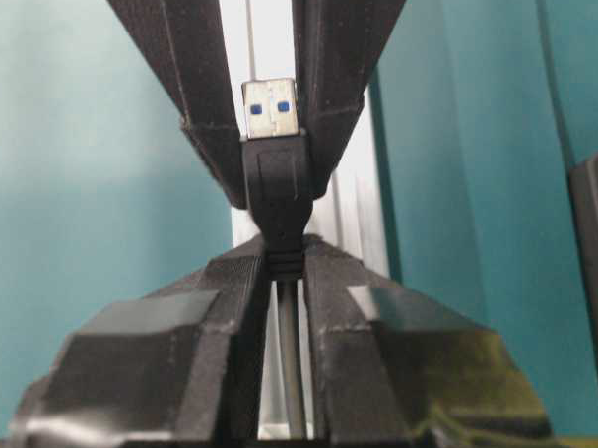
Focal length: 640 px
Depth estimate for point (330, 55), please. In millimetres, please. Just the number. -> 124
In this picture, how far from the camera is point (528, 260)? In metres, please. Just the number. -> 0.277
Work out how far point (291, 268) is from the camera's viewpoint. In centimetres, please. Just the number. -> 15.7
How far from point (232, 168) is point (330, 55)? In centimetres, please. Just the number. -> 4.7
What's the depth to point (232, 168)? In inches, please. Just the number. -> 6.3
